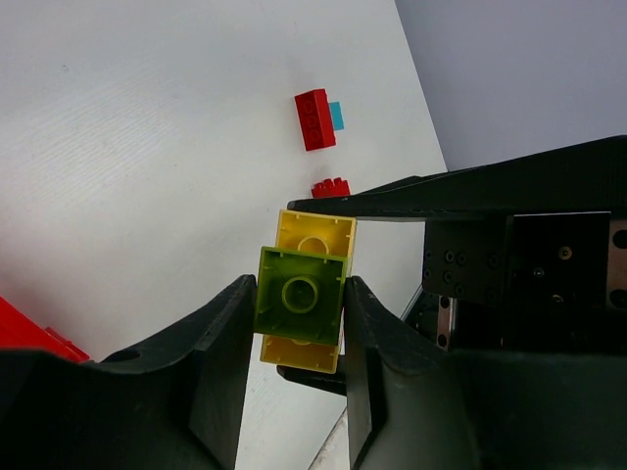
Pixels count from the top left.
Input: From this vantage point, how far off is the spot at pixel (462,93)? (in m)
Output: 0.651m
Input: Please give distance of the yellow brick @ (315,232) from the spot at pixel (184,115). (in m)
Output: 0.240m
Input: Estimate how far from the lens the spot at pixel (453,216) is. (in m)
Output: 0.149m
